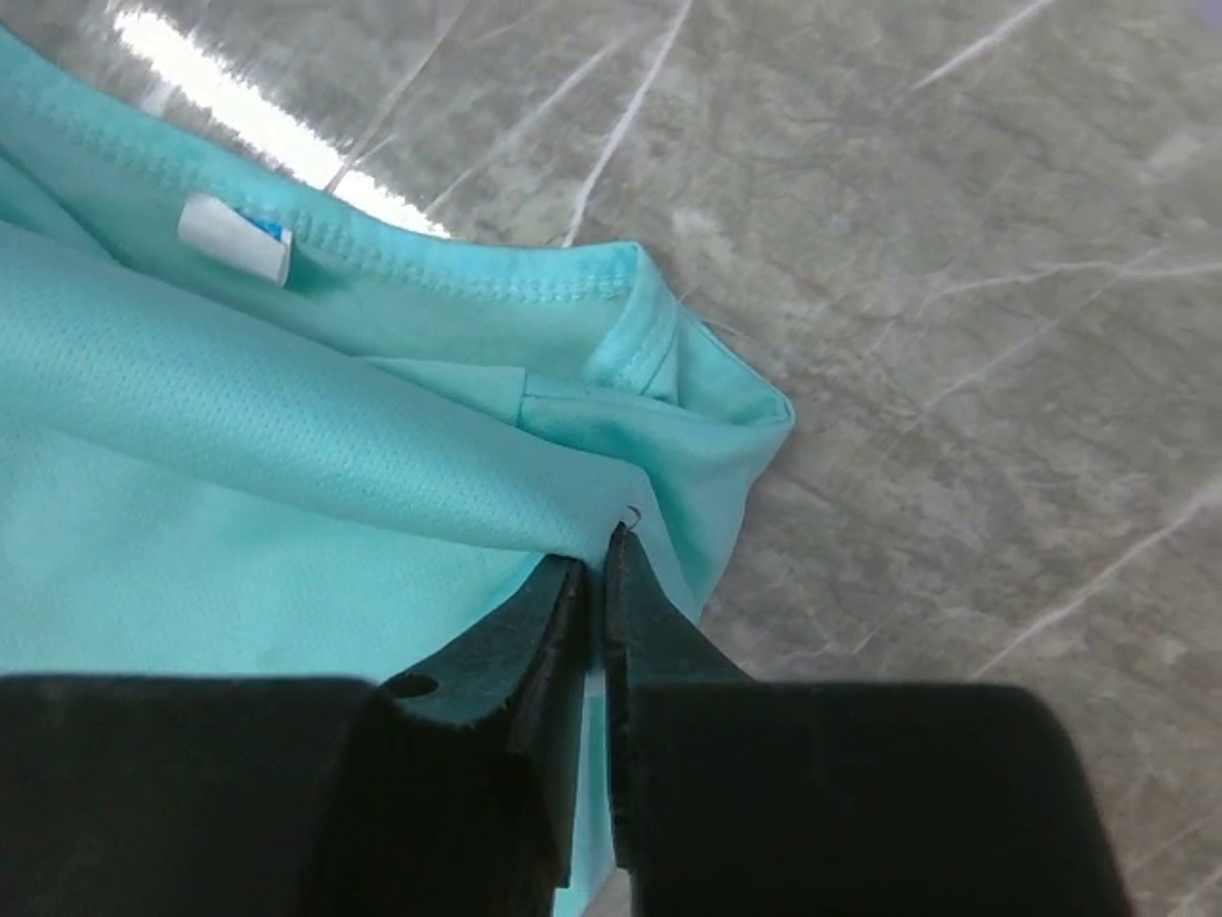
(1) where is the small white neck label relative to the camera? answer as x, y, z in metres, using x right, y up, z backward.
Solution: (-0.084, 0.047, -0.171)
